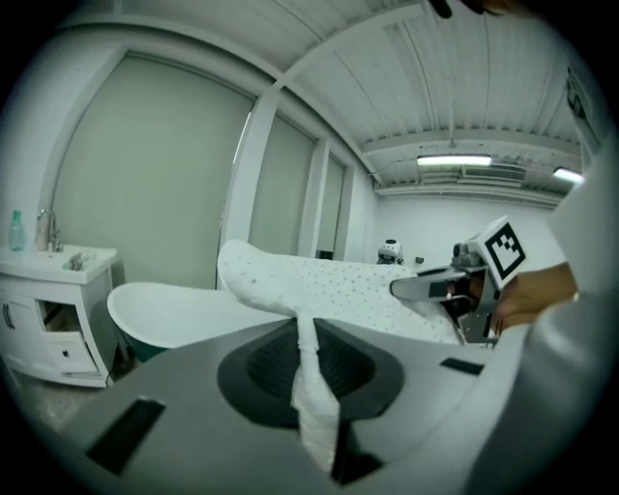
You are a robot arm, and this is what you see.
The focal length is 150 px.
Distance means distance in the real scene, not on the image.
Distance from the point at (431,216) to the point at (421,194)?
54 cm.
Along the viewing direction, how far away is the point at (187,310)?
77 cm.
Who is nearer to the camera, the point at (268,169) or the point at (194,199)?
The point at (194,199).
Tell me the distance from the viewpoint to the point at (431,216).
255 cm.
